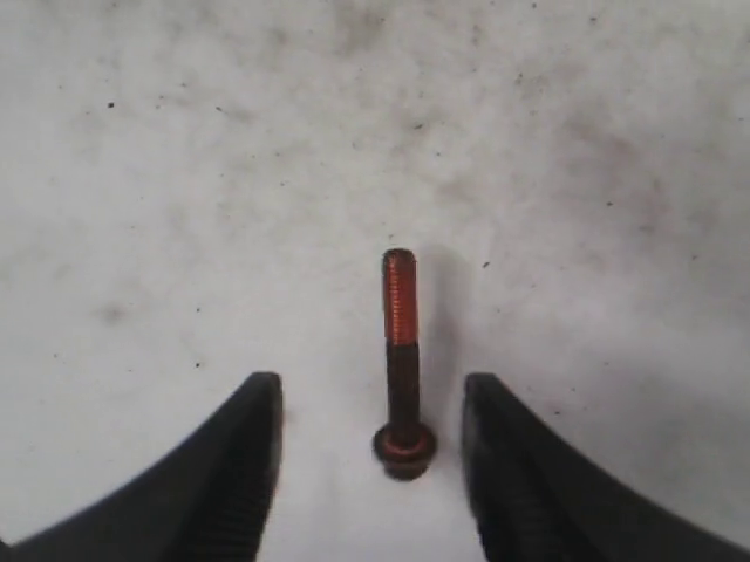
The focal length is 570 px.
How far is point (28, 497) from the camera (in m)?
0.23
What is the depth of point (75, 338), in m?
0.21
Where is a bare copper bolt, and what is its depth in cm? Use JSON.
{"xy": [404, 444], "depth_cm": 17.8}
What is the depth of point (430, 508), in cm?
18.8
